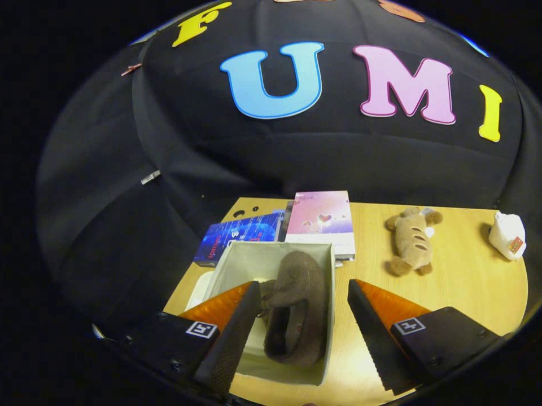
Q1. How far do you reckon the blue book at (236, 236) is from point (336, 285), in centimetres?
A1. 32.6

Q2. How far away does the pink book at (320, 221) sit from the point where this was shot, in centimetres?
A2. 43.7

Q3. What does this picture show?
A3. A two-fingered gripper is held over a light wooden table with an open box holding a dark brown soft item, a few other small items around it, and a black cloth with colourful letters behind.

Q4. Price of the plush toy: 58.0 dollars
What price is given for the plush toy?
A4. The price given is 58.0 dollars.

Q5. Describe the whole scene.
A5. A wide-angle view looks over a pale wooden table, with two dark gripper fingers with orange parts reaching in from the bottom. On the table are an open pale box with a dark brown soft item inside, a blue item and a pink one behind it, a brown plush toy and a small white object. Black fabric hangs behind the table, with large colourful letters on it.

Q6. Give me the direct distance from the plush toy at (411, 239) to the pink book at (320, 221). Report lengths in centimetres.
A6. 23.9

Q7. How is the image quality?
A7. The table and letters are clear enough to make out, but the wide-angle lens bends the view and the corners are dark.

